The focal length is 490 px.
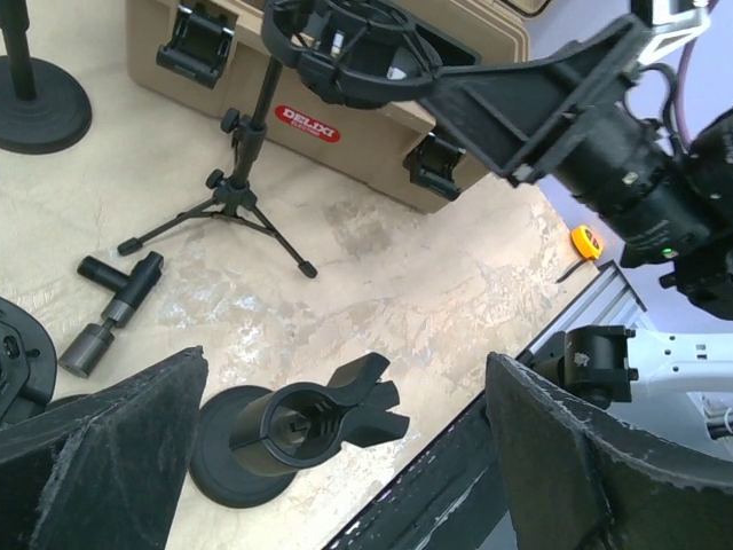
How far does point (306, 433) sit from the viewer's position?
0.900ft

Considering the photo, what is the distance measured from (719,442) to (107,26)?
3.400 feet

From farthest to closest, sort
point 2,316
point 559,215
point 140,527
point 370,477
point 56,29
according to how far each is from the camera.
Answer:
1. point 559,215
2. point 56,29
3. point 370,477
4. point 2,316
5. point 140,527

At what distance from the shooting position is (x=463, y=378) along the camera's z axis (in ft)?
1.986

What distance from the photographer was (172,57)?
0.414 metres

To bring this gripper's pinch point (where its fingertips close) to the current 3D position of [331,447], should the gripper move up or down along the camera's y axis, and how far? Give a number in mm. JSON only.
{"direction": "down", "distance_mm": 66}

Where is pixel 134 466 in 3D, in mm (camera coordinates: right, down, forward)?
(-48, 40, 101)

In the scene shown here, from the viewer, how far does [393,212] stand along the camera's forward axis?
2.158ft

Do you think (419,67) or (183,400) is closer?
(183,400)

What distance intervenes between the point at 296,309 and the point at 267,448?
310mm

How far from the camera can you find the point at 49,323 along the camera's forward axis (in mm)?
434

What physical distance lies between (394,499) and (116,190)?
0.427 m

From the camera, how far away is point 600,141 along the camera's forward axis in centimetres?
29.1

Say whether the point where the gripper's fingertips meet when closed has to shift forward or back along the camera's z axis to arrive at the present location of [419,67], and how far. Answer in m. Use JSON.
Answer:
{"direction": "forward", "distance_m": 0.108}

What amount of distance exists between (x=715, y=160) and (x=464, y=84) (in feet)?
0.475

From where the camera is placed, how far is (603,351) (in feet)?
1.727

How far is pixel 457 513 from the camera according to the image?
52.4cm

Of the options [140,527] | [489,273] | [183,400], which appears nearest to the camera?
[140,527]

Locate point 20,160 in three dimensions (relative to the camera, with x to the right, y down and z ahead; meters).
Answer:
(-0.334, -0.110, 0.476)

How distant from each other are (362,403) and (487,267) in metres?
0.458

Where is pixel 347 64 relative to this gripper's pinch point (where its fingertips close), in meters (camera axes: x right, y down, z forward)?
(-0.003, -0.128, 0.092)

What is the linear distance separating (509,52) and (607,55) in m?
0.445

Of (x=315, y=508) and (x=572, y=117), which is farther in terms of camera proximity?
(x=315, y=508)

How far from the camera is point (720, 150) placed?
264 millimetres

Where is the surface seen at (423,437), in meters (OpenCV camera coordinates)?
(0.064, 0.183, 0.552)

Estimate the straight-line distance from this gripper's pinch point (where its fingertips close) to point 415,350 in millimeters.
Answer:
452

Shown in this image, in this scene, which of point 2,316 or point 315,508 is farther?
point 315,508
